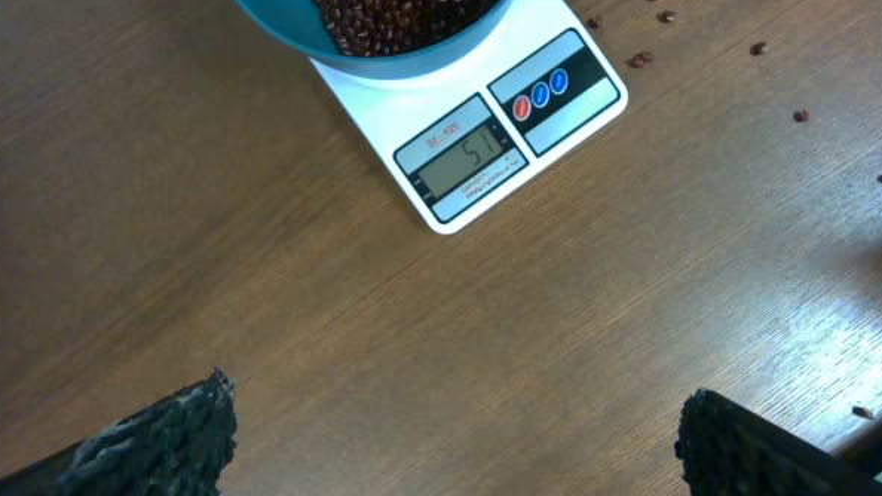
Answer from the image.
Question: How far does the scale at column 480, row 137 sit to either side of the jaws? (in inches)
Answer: right by 0.4

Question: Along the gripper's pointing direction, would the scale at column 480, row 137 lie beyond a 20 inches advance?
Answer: no

